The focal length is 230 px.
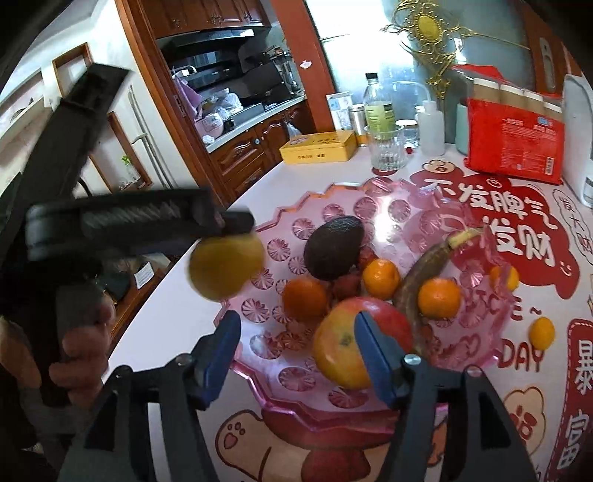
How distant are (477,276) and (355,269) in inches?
5.07

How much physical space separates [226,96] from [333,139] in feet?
4.336

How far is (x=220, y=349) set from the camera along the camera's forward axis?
84mm

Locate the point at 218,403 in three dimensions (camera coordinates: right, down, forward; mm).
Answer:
(-86, 161, 197)

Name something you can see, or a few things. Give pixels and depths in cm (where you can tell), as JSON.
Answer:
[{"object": "browned banana", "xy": [426, 274], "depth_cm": 18.7}, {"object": "table", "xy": [193, 315], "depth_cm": 29.8}, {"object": "red-and-yellow apple", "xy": [356, 341]}, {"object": "dark avocado", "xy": [334, 248], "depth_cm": 22.8}]

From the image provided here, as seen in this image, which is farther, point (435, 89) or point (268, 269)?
point (435, 89)

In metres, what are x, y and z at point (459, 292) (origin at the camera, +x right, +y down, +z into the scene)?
(0.134, 0.031, 0.151)

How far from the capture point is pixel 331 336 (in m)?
0.143

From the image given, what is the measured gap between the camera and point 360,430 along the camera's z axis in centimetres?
10.2

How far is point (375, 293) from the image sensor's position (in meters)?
0.208

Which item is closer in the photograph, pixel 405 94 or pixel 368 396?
pixel 368 396

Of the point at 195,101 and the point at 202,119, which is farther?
the point at 202,119

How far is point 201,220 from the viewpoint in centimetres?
7.7

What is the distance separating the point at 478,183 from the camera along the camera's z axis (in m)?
0.312

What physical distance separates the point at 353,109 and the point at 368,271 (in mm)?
469

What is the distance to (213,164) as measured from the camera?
1.127 m

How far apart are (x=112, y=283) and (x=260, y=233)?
1322 millimetres

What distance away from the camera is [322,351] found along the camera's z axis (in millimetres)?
143
